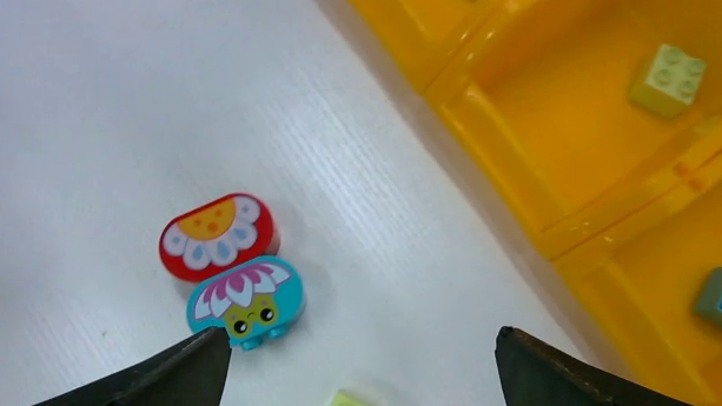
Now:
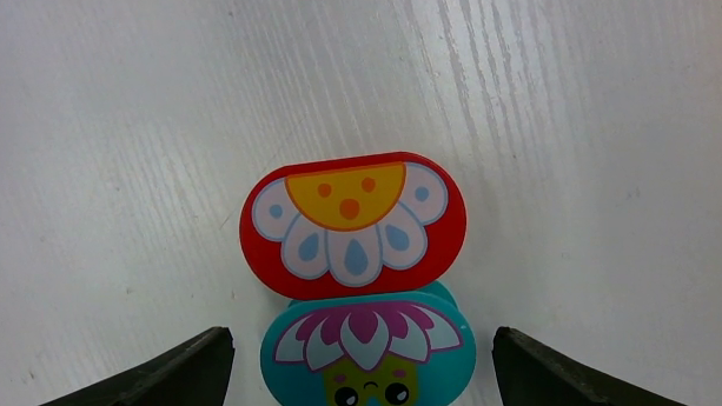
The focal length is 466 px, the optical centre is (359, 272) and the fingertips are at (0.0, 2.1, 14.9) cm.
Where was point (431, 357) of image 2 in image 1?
[278, 288]
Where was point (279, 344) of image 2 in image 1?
[195, 308]
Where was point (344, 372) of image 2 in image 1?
[234, 312]
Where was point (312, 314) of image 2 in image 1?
[209, 286]
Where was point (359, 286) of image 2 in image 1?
[229, 264]
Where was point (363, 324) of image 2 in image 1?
[237, 282]
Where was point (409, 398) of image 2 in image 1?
[273, 314]
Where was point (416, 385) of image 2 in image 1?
[275, 306]
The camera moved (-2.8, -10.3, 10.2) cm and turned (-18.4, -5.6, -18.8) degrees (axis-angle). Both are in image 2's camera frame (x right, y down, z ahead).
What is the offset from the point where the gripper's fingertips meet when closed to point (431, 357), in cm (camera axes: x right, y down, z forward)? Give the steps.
In image 1: (278, 288)
Lens distortion: small
With the camera's turn undone = (278, 288) rotated by (18.4, 5.6, 18.8) degrees = (345, 117)
Parallax in y = 117 - 357 = -240 px
Pixels from centre = 117 - 272 = -155 px
Depth = (focal length * move down - pixels from centre * move ahead) / parallax = (466 * (-10.3) - (-155) * 10.2) / (-240) = (-4799.8 - (-1581)) / (-240) = -3218.8 / (-240) = 13.4 cm
Right of the camera = (x - centre x) * depth / focal length = (431 - 359) * 13.4 / 466 = 2.1 cm
Down from the camera = (y - centre y) * depth / focal length = (357 - 272) * 13.4 / 466 = 2.4 cm
From the fingertips = (right, down, depth) - fingertips = (2.1, 2.4, 13.4) - (0.0, 2.1, 14.9) = (2.1, 0.3, -1.5) cm
If I closed now, would that point be between the fingertips? maybe
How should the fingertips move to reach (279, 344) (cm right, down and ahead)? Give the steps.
In image 1: (195, 308)
Lens distortion: small
With the camera's turn undone = (195, 308) rotated by (18.4, 5.6, 18.8) degrees = (260, 111)
Parallax in y = 111 - 344 = -233 px
Pixels from centre = 111 - 272 = -161 px
Depth = (focal length * move down - pixels from centre * move ahead) / parallax = (466 * (-10.3) - (-161) * 10.2) / (-233) = (-4799.8 - (-1642.2)) / (-233) = -3157.6 / (-233) = 13.6 cm
Right of the camera = (x - centre x) * depth / focal length = (279 - 359) * 13.6 / 466 = -2.3 cm
Down from the camera = (y - centre y) * depth / focal length = (344 - 272) * 13.6 / 466 = 2.1 cm
From the fingertips = (right, down, depth) - fingertips = (-2.3, 2.1, 13.6) - (0.0, 2.1, 14.9) = (-2.3, 0.0, -1.3) cm
If I closed now, would that point be between the fingertips? maybe
